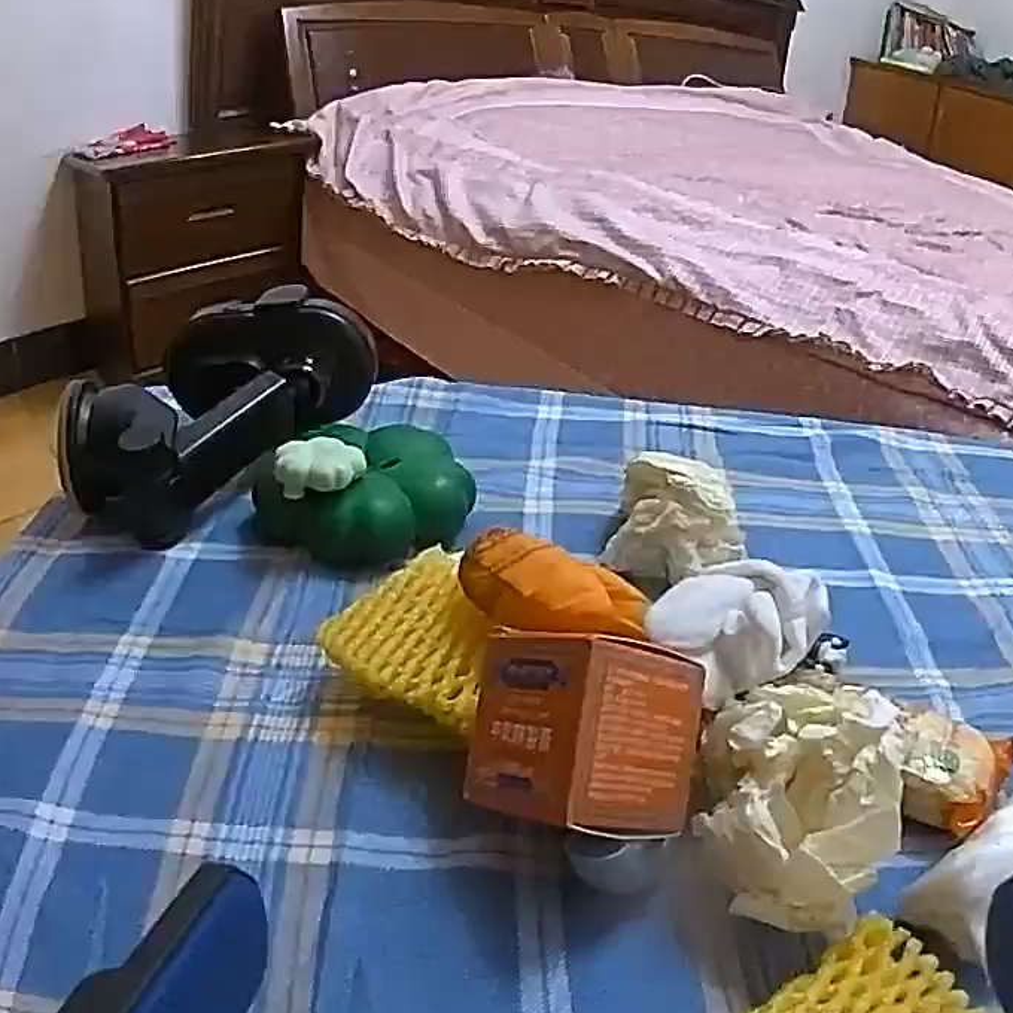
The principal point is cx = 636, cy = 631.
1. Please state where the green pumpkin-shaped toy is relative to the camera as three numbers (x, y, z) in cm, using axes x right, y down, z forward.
-9.3, -4.9, 36.6
